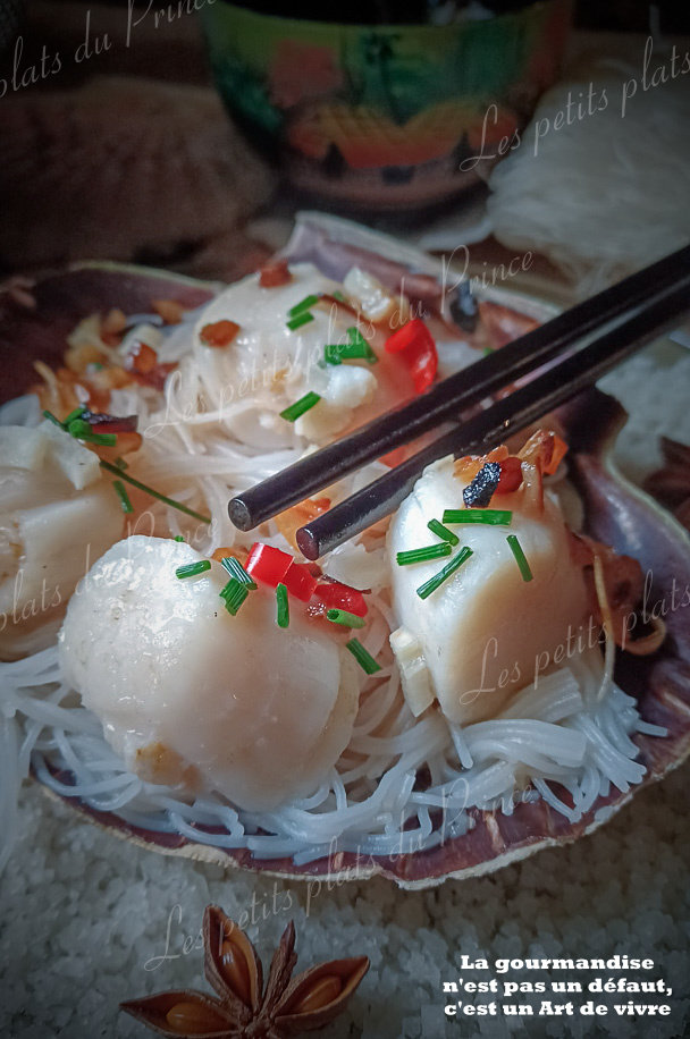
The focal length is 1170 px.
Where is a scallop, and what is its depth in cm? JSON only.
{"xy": [207, 677], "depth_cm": 15.2}
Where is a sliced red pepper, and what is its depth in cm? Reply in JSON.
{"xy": [415, 352], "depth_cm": 19.6}
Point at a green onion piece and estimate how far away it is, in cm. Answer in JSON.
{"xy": [153, 492], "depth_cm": 17.7}
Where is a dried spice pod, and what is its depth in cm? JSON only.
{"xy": [232, 962], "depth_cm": 14.7}
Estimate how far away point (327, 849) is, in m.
0.15
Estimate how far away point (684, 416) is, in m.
0.20
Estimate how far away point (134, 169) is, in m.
0.27
